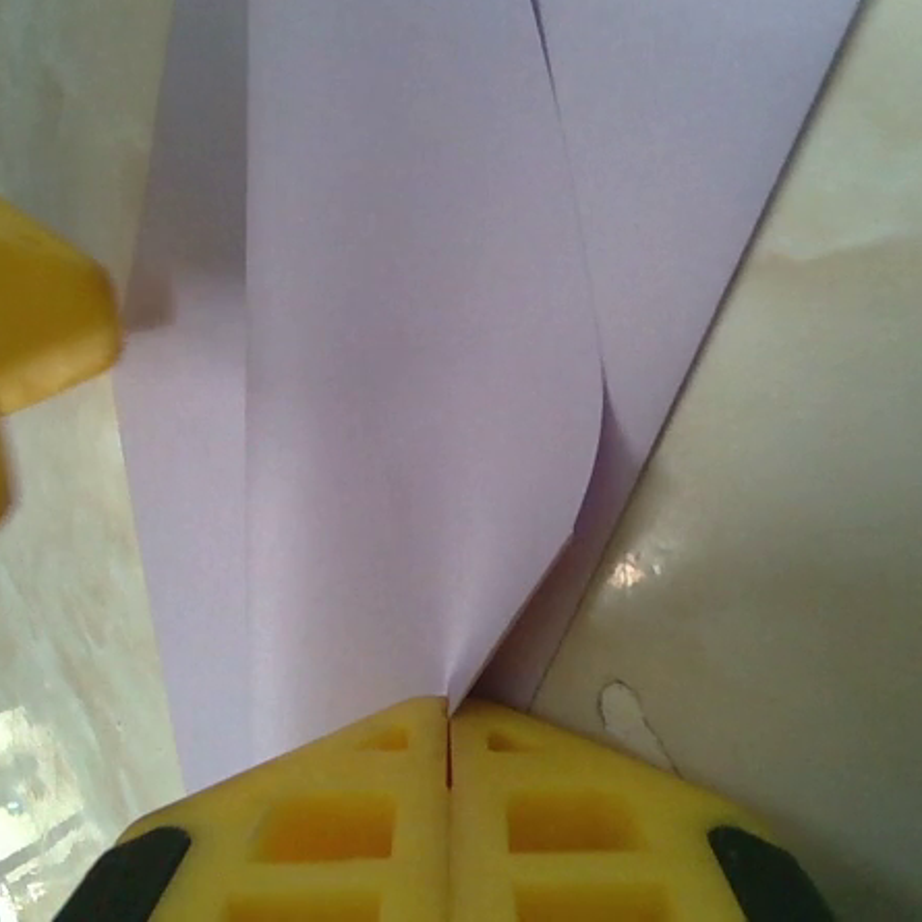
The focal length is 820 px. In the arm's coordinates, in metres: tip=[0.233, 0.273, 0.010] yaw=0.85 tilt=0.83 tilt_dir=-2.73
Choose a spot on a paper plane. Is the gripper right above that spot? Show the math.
Paper plane: pixel (400, 342)
Going straight down, the gripper lands at: (462, 733)
Gap right in the image ≈ -0.006 m
Gap up in the image ≈ 0.045 m
Image right, in the arm's axes = (cos(yaw), sin(yaw)) = (cos(0.85), sin(0.85)) = (0.660, 0.751)
Image up, in the arm's axes = (-sin(yaw), cos(yaw)) = (-0.751, 0.660)
Move = gap right × image right + gap up × image up = -0.006 × (0.660, 0.751) + 0.045 × (-0.751, 0.660) = (-0.038, 0.025) m
New position = tip + move = (0.233, 0.273) + (-0.038, 0.025) = (0.195, 0.298) m
Distance to move = √((-0.038)² + 0.025²) = 0.045 m
Lined up (within 0.02 m)? 0.045 ≥ 0.02, so no
